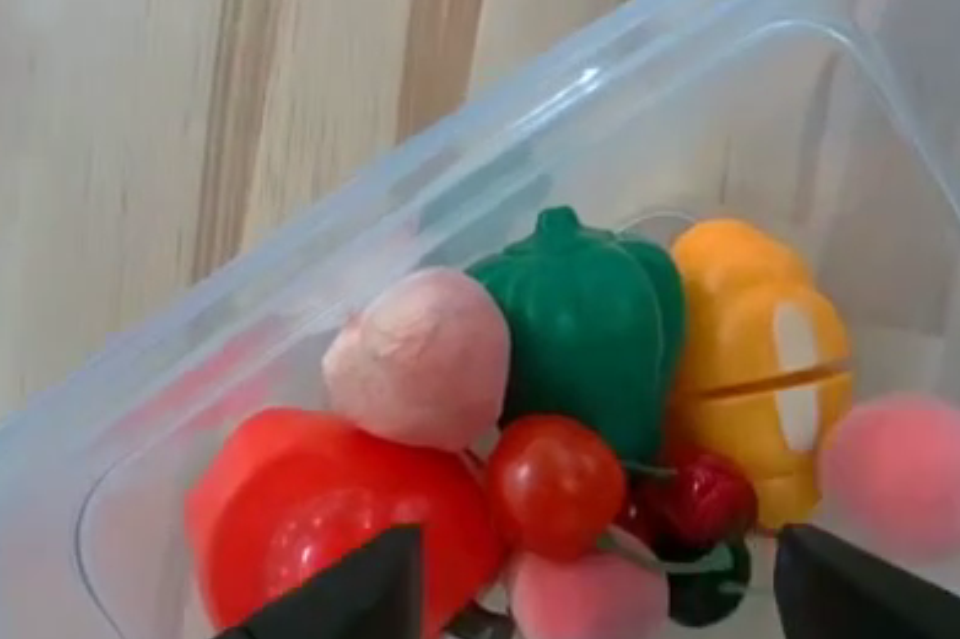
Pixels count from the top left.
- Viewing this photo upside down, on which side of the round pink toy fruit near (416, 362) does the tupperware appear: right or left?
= left
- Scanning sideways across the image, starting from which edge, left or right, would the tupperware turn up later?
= left
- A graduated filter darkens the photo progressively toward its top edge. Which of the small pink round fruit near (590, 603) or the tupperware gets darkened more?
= the tupperware
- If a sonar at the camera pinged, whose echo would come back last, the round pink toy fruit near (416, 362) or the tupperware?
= the tupperware
